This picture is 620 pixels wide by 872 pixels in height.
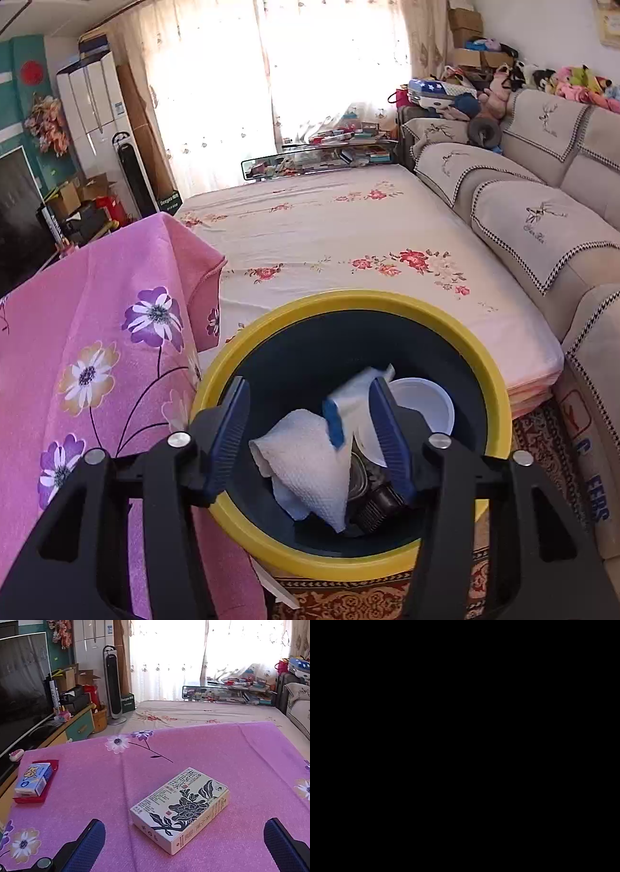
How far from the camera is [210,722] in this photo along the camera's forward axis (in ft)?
5.856

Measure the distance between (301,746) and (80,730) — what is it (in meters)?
2.027

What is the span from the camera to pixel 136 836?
0.729ft

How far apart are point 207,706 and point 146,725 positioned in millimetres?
825

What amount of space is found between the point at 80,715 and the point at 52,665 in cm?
76.3

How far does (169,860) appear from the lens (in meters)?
0.190

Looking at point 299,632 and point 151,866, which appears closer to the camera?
point 151,866

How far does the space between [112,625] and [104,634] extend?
164mm

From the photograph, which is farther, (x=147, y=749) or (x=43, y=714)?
(x=43, y=714)

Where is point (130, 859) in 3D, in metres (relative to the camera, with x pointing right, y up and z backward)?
(-0.031, -0.126, -0.194)

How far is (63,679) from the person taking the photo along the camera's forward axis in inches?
65.63

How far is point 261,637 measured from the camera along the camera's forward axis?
6.966 ft

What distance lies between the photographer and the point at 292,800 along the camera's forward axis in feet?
0.783

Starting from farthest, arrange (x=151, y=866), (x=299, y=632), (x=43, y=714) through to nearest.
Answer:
(x=299, y=632), (x=43, y=714), (x=151, y=866)

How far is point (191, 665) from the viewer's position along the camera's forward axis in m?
2.552

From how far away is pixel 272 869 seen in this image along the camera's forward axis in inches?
6.14

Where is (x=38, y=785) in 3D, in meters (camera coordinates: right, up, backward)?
(-0.202, -0.061, -0.291)

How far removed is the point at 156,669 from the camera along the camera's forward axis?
2621 mm

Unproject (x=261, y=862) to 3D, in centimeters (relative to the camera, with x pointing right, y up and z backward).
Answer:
(11.6, -12.9, -16.7)

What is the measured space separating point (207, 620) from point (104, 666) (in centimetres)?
147.5

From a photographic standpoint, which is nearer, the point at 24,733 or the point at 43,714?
the point at 24,733

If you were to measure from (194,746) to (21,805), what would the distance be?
345 millimetres

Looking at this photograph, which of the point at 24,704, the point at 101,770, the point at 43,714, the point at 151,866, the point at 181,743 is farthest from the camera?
the point at 43,714
